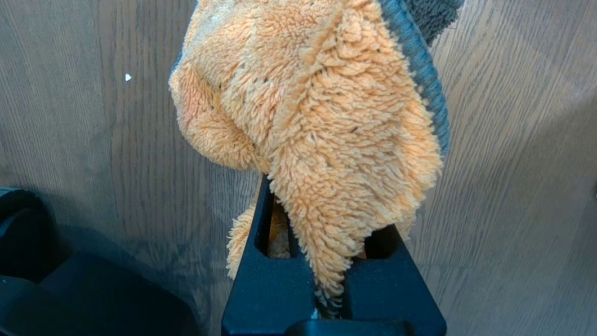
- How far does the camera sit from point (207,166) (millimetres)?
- Depth: 437 millimetres.
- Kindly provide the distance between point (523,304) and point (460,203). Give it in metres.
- 0.228 metres
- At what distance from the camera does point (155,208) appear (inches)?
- Roughly 18.1 inches from the viewpoint.
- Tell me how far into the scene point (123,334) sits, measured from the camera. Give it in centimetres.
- 39.7 centimetres, roughly.
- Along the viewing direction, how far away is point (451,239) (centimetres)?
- The camera is 50.7 centimetres from point (451,239).
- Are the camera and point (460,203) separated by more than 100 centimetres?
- no
